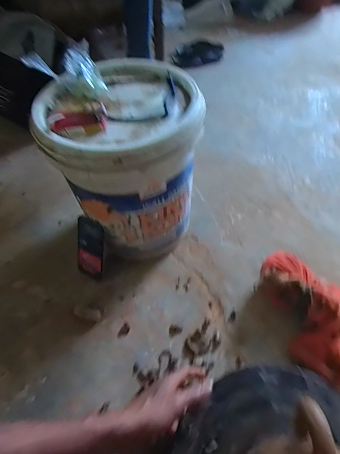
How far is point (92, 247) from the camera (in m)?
0.647
